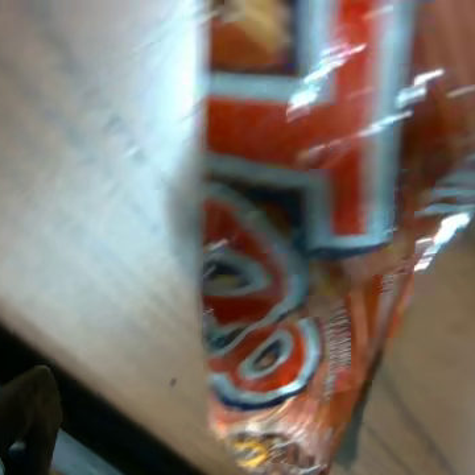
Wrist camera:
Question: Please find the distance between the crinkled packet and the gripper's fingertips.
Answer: 6.6 centimetres

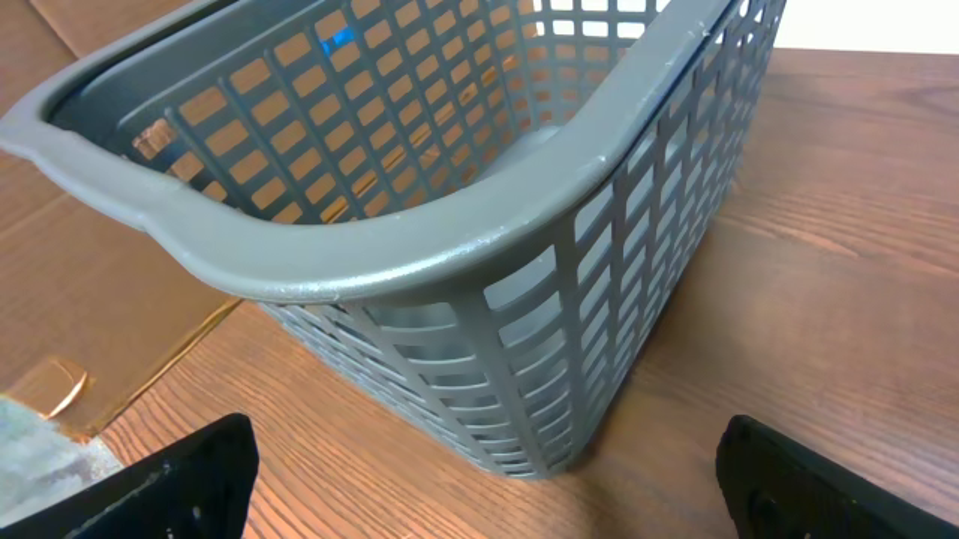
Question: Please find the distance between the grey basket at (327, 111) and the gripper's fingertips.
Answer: 33.8 centimetres

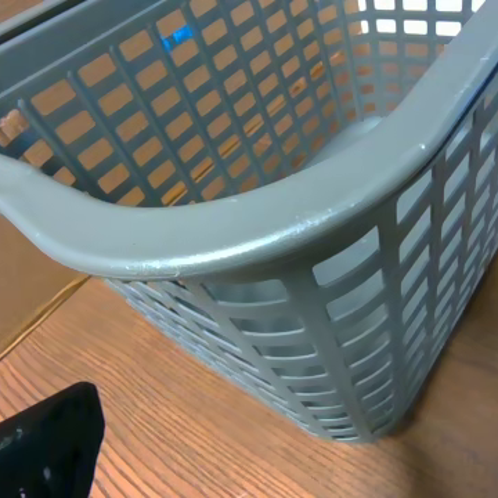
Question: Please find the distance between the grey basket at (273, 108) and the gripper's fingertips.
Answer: 40.6 centimetres

